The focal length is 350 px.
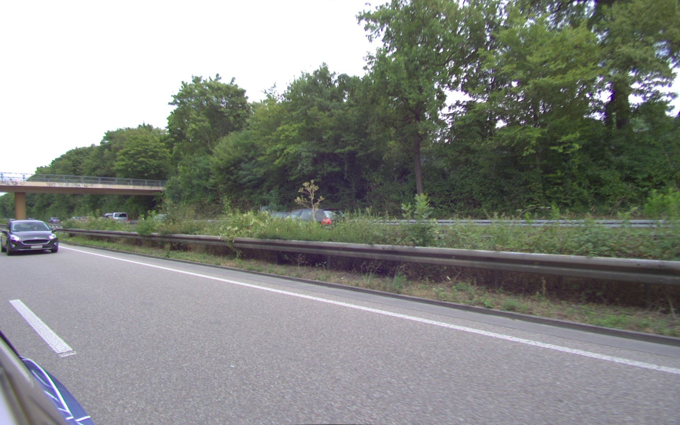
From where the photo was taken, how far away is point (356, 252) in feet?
25.3

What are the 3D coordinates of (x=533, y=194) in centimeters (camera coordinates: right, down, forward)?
(1159, -95, 2056)

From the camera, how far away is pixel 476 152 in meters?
25.5

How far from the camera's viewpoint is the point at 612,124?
19632 mm

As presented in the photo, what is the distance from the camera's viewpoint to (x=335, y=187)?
31.6 metres

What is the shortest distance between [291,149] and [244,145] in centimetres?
1344

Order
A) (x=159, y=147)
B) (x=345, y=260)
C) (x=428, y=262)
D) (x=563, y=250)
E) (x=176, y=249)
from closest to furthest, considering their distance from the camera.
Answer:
(x=563, y=250) < (x=428, y=262) < (x=345, y=260) < (x=176, y=249) < (x=159, y=147)

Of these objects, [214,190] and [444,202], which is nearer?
[444,202]

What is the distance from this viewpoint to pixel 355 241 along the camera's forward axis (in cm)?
805

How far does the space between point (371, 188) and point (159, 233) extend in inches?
732

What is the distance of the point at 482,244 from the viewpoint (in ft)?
19.9

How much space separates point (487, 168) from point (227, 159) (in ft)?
90.9

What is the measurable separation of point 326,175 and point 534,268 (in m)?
30.3

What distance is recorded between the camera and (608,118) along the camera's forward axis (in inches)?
770

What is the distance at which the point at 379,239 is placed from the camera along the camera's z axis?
7675 mm

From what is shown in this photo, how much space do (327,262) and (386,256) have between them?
1.94 meters

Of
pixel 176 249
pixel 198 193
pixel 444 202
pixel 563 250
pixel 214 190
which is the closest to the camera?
pixel 563 250

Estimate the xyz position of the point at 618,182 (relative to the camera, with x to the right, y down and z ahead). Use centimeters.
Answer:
(1506, -150, 1873)

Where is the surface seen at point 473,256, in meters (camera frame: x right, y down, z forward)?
(2.38, 0.76, 6.07)

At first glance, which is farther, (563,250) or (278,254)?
(278,254)

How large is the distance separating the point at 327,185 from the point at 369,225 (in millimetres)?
25507

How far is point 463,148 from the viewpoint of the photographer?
24.6m

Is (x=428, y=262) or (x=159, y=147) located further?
(x=159, y=147)
